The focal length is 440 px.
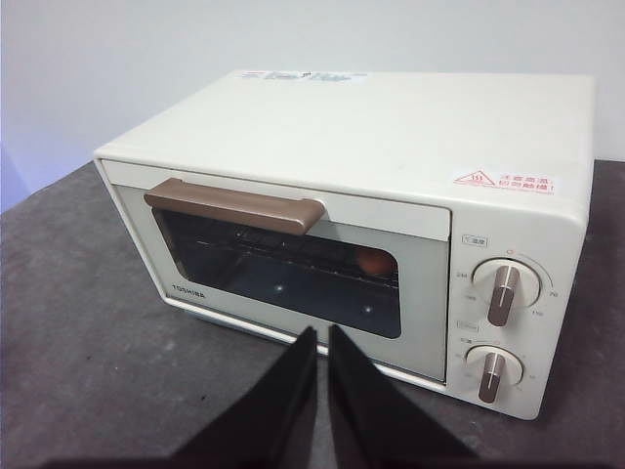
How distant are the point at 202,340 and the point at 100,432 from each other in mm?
116

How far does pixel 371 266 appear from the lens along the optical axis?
0.32 m

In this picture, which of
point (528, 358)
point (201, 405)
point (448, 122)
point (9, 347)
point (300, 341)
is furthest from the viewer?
point (9, 347)

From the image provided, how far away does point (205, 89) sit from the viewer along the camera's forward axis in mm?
457

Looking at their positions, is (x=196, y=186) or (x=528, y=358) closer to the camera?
(x=528, y=358)

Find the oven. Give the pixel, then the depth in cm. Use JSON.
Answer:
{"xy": [391, 195], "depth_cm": 25.7}

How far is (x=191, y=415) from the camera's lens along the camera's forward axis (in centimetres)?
38.2

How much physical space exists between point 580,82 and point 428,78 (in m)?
0.12

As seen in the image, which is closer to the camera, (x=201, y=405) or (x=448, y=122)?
(x=448, y=122)

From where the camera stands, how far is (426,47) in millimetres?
639

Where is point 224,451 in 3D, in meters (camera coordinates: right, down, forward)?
(-0.015, 0.033, 0.067)

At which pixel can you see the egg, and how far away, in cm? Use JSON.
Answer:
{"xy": [372, 260], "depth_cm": 31.0}

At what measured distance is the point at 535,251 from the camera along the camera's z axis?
23.4 centimetres

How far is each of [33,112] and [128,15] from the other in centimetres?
41.0

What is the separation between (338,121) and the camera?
34.8cm

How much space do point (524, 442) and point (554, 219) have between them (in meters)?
0.20

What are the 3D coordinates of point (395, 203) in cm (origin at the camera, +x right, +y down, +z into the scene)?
(4.4, -1.7, 25.9)

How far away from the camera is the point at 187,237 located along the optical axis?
1.378 feet

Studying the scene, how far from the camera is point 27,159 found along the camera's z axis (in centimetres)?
112.9
